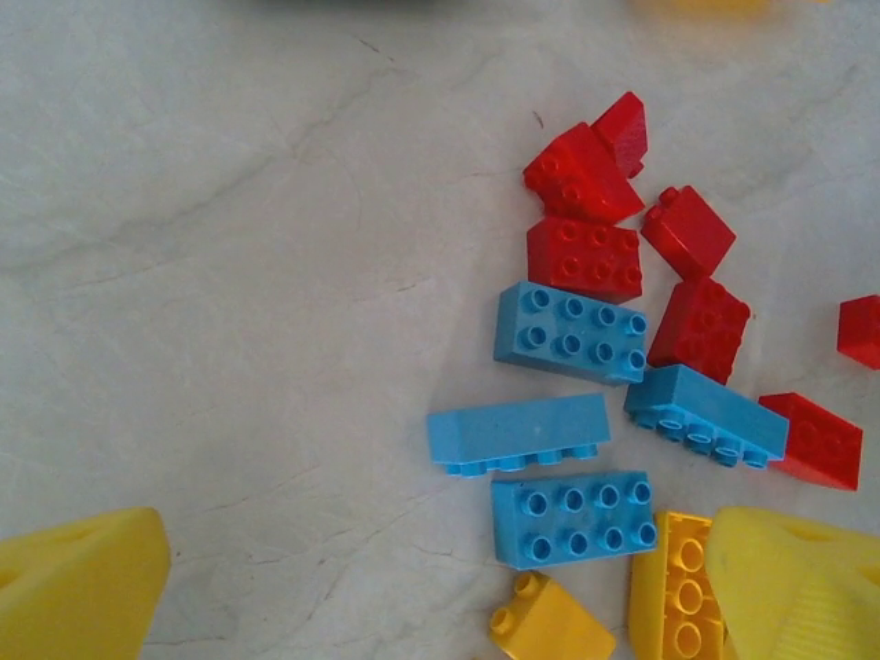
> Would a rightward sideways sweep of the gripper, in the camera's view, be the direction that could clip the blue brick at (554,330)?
yes
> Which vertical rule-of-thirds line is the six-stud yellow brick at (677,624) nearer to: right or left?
right
